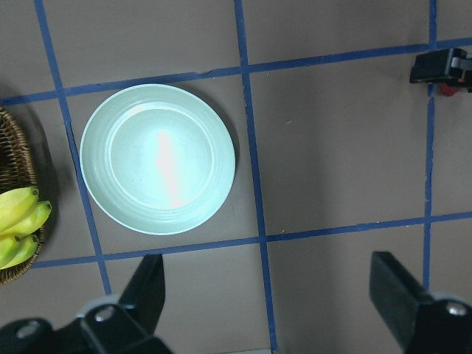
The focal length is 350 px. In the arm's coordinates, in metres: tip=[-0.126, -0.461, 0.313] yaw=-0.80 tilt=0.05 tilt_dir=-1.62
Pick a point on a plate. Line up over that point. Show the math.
Plate: at (158, 150)
Where the gripper would land: (248, 149)
Error right in the picture ≈ -0.119 m
Error up in the picture ≈ 0.001 m
Picture right, in the arm's axes = (cos(yaw), sin(yaw)) = (cos(-0.80), sin(-0.80)) = (0.697, -0.717)
Picture up, in the arm's axes = (-sin(yaw), cos(yaw)) = (0.717, 0.697)
Move = error right * picture right + error up * picture up = -0.119 * (0.697, -0.717) + 0.001 * (0.717, 0.697) = (-0.082, 0.086) m
Goal = tip + move = (-0.126, -0.461) + (-0.082, 0.086) = (-0.208, -0.375) m
Length of the move = sqrt((-0.082)^2 + 0.086^2) = 0.119 m
Lined up before the move (within 0.02 m)? 0.119 >= 0.02, so no
